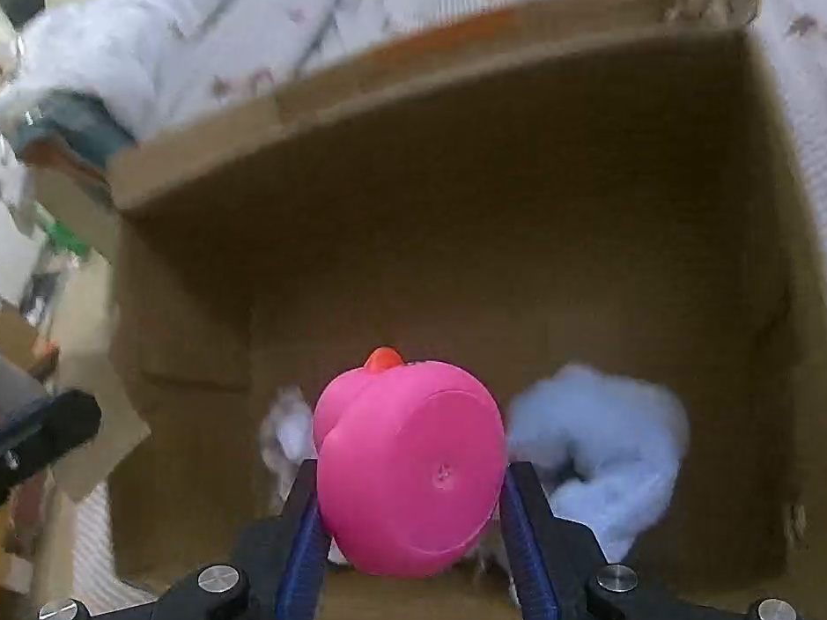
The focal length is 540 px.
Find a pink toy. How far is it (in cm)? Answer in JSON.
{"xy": [411, 439], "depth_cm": 10.0}
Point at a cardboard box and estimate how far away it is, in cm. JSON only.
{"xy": [519, 193], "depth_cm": 24.9}
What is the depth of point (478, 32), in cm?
30.8
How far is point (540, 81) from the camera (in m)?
0.16
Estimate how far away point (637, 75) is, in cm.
15.4
